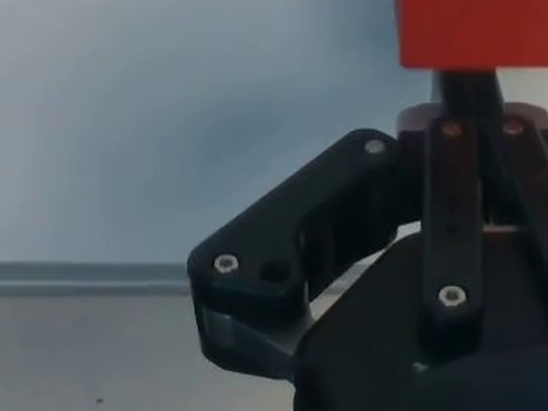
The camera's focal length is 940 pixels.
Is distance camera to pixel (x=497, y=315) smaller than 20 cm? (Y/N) Y
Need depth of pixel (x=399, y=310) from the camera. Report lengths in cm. approximately 14.7 cm
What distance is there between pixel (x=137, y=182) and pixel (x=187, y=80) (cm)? approximately 4.8 cm
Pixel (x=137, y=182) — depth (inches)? approximately 12.9 in
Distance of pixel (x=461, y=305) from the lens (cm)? approximately 13.6 cm
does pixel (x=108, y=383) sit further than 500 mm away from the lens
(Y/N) N
